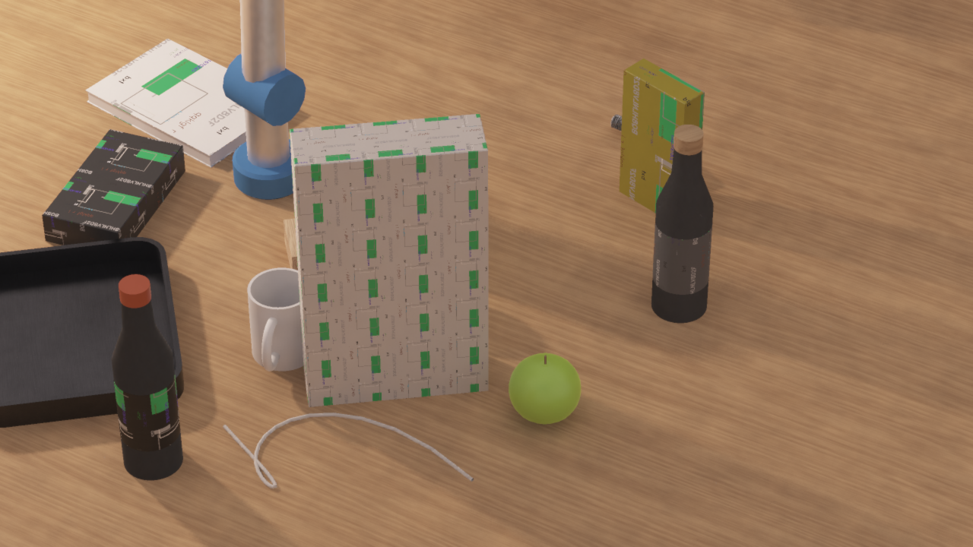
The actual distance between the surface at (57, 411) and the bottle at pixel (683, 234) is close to 2 feet.
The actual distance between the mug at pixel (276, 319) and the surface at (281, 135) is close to 1 foot.
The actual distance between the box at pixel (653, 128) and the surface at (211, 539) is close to 2 feet.
